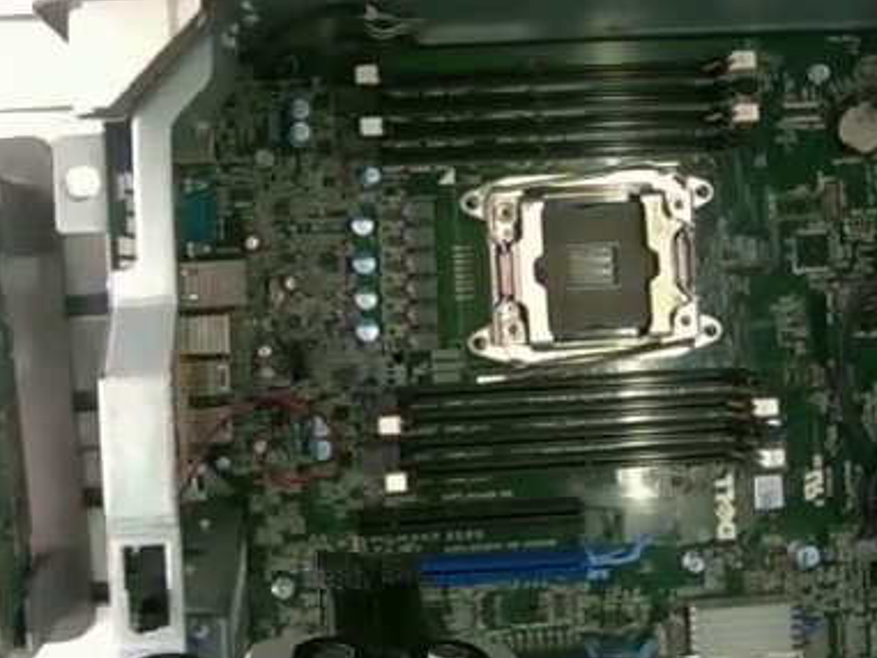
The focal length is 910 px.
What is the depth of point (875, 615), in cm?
36.3
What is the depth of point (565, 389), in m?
0.360
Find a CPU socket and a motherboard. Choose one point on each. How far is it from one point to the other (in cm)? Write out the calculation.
CPU socket: pixel (590, 249), depth ≈ 36.1 cm
Motherboard: pixel (514, 295), depth ≈ 35.7 cm
Offset across the image ≈ 3.6 cm
Depth offset = 36.1 - 35.7 = 0.4 cm
Total distance = √(offset across the image² + depth offset²) = √(3.6² + 0.4²) = 3.6 cm
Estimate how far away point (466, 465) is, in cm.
35.7
